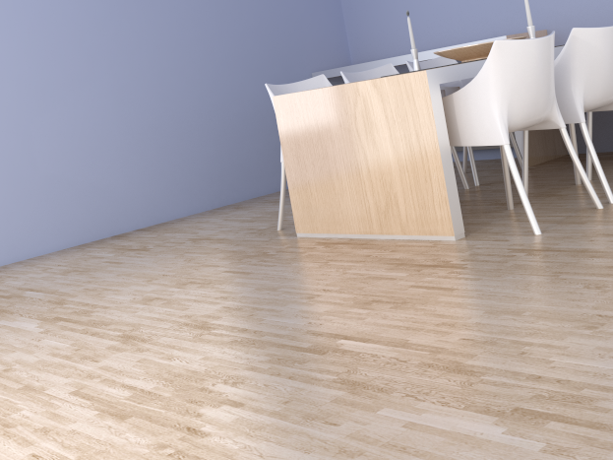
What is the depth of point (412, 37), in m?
4.885
